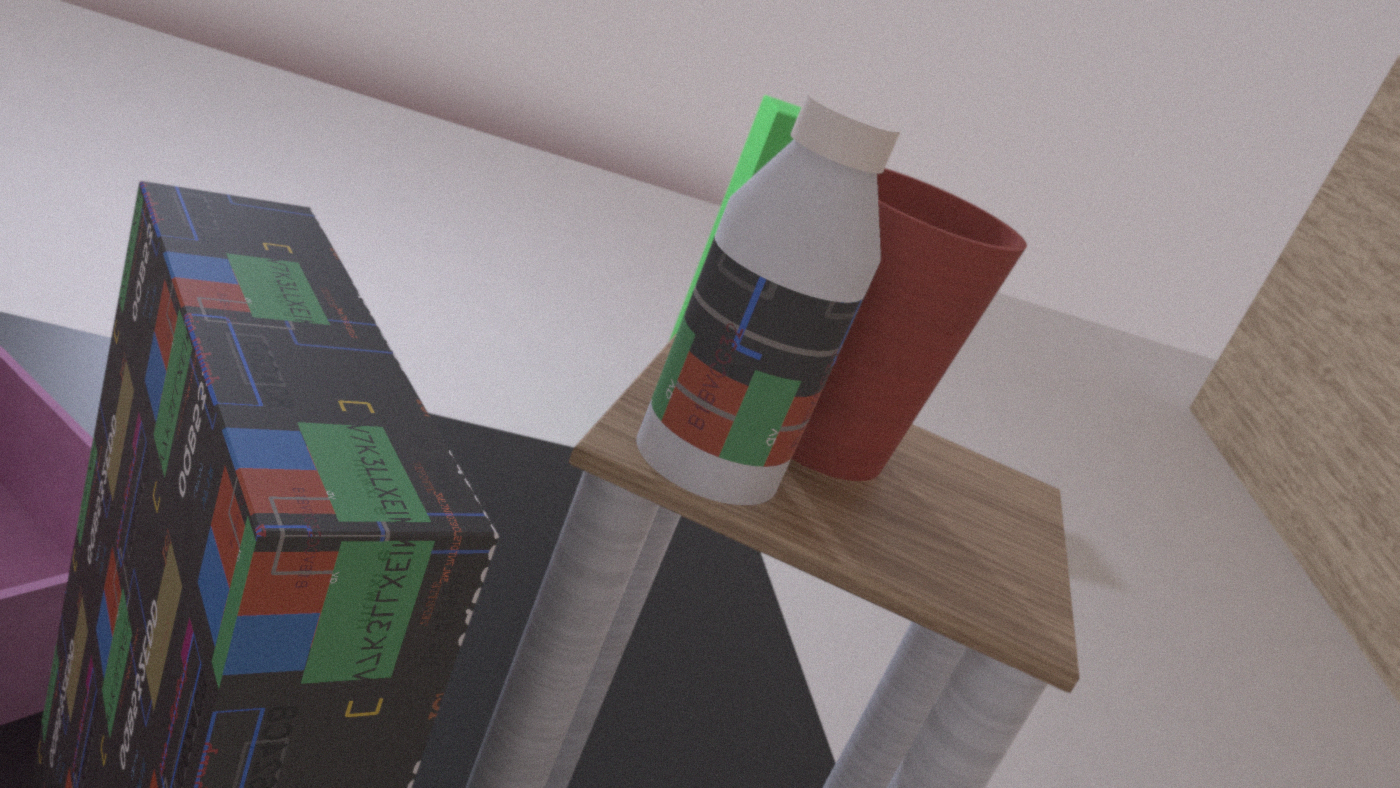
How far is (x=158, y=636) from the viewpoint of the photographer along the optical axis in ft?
1.07

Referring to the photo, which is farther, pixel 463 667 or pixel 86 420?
pixel 86 420

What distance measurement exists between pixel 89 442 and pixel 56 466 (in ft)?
0.12

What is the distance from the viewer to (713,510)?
380 mm

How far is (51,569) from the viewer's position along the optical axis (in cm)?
63.5

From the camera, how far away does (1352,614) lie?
3552mm

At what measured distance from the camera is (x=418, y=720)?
310 mm

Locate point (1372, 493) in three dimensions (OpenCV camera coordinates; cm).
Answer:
(204.6, 30.3, 367.1)

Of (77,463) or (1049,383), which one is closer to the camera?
(77,463)

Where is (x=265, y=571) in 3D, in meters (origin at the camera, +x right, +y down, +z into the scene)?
(-0.095, 0.039, 0.263)

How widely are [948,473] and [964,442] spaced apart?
3.40m

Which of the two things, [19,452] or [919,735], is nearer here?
[919,735]

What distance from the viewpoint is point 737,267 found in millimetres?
359

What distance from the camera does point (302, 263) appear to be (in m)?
0.38

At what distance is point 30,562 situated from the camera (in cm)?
63.4

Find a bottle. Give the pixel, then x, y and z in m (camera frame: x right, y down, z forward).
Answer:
(771, 308), at (0.021, -0.025, 0.357)

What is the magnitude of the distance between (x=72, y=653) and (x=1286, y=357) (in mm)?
4686

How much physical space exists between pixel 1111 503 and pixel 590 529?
364.5 centimetres
